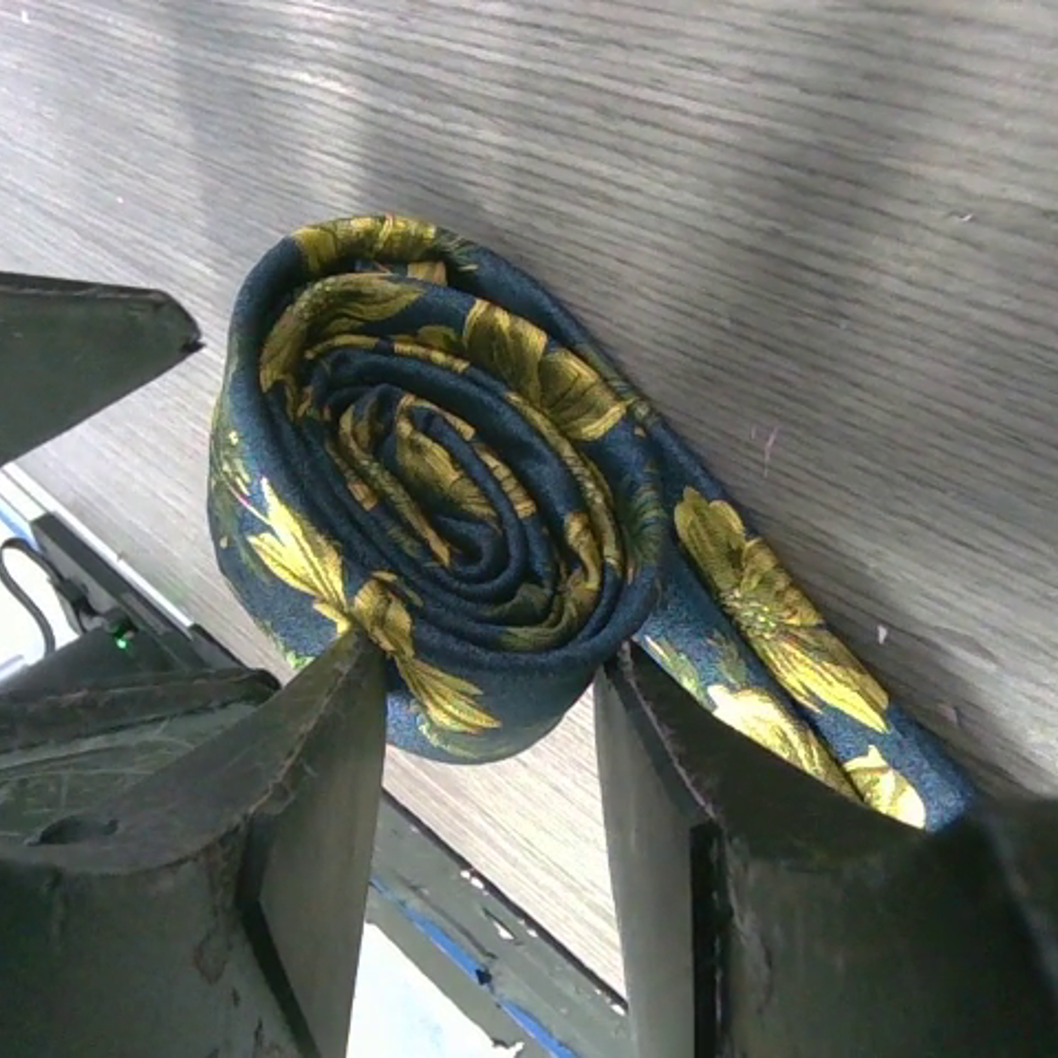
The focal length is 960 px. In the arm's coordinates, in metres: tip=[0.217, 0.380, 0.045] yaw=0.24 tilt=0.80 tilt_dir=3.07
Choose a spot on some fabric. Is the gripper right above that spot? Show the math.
Fabric: pixel (463, 505)
Going straight down, the gripper lands at: (489, 656)
Error right in the picture ~ -0.008 m
Error up in the picture ~ 0.023 m
Picture right, in the arm's axes = (cos(yaw), sin(yaw)) = (cos(0.24), sin(0.24)) = (0.971, 0.238)
Picture up, in the arm's axes = (-sin(yaw), cos(yaw)) = (-0.238, 0.971)
Move = error right * picture right + error up * picture up = -0.008 * (0.971, 0.238) + 0.023 * (-0.238, 0.971) = (-0.013, 0.020) m
Goal = tip + move = (0.217, 0.380) + (-0.013, 0.020) = (0.204, 0.400) m
Distance to move = sqrt((-0.013)**2 + 0.020**2) = 0.024 m
Lined up (within 0.02 m)? 0.024 >= 0.02, so no
